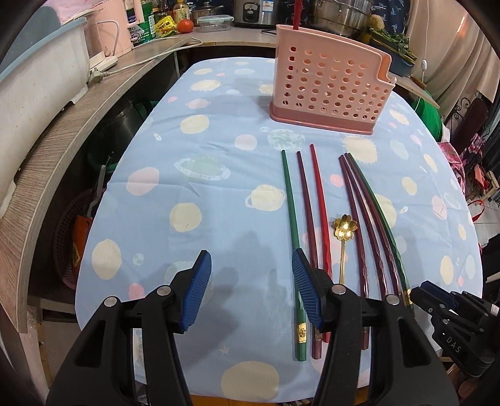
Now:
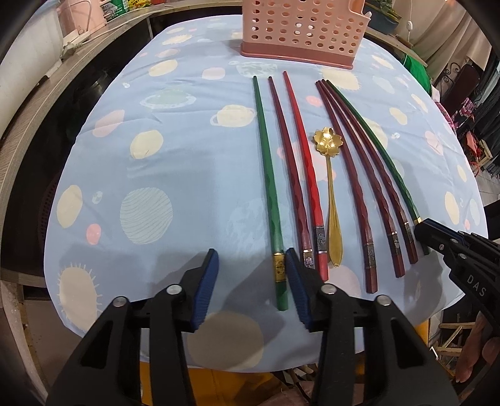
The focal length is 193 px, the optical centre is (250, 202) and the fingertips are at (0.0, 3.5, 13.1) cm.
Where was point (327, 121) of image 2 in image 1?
[346, 204]
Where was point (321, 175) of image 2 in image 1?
[336, 259]
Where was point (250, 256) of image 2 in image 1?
[276, 324]
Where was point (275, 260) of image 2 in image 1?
[298, 328]
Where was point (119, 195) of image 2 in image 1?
[162, 263]
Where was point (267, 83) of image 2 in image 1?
[296, 159]
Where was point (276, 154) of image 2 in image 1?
[301, 239]
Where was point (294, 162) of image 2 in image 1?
[315, 247]
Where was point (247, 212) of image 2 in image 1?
[275, 290]
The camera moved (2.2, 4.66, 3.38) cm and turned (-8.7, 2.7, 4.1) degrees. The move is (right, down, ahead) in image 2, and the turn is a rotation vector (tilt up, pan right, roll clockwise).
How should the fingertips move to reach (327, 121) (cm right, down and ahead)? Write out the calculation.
Match in image 1: (346, 204)
Lens distortion: too large to triangulate
Depth by eye: about 17.6 cm
Right of the camera: about 8.0 cm
Down from the camera: about -8.4 cm
From the fingertips = (right, down, depth) - fingertips = (8.0, -8.4, 17.6) - (0.0, 3.5, 13.1) = (8.0, -11.9, 4.5) cm
Would closing now pinch that exact spot? no
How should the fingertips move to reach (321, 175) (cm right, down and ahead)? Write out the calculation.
Match in image 1: (336, 259)
Lens distortion: too large to triangulate
Depth by eye: about 15.2 cm
Right of the camera: about 5.9 cm
Down from the camera: about -2.3 cm
From the fingertips = (right, down, depth) - fingertips = (5.9, -2.3, 15.2) - (0.0, 3.5, 13.1) = (5.9, -5.8, 2.1) cm
Would closing now pinch that exact spot? no
